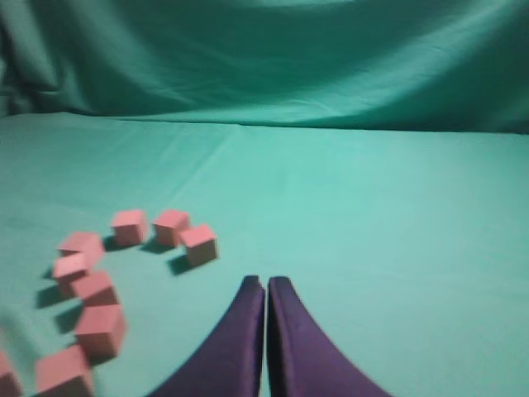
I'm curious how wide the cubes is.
3.2cm
